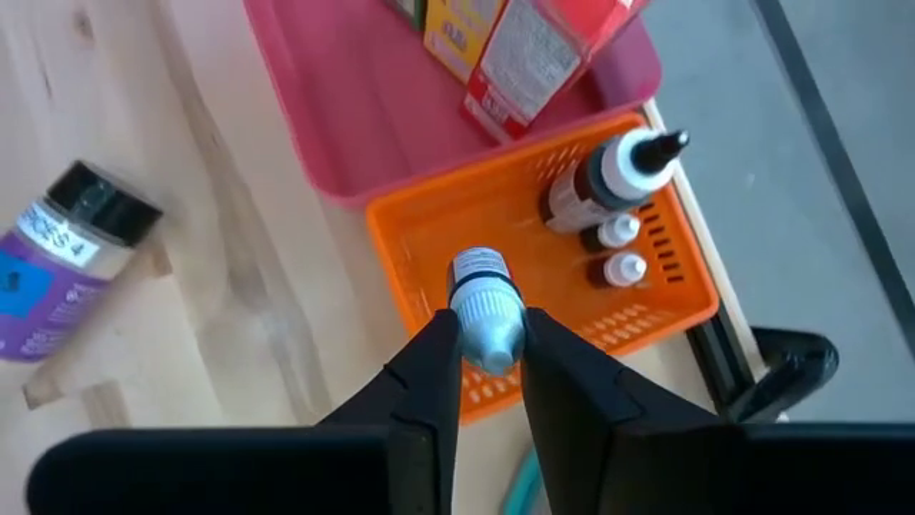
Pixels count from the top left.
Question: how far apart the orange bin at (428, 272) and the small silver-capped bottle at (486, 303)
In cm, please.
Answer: 17

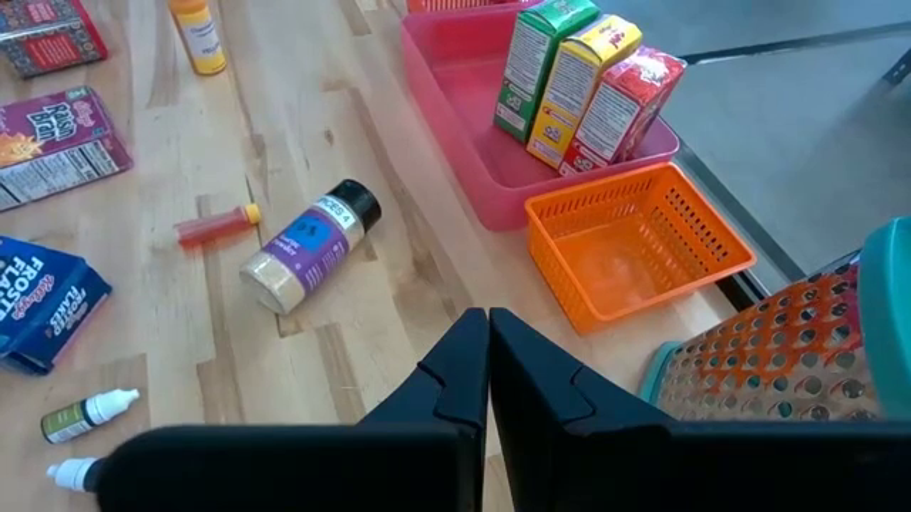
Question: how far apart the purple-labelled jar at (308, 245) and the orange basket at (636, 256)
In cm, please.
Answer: 28

